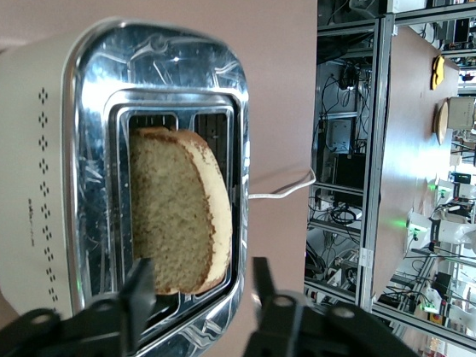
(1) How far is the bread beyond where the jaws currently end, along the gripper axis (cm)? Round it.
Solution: 3
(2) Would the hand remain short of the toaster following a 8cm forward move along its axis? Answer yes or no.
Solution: no
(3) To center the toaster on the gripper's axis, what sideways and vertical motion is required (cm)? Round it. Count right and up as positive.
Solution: -11, 4
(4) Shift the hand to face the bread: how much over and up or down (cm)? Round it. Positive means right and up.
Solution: -2, 2
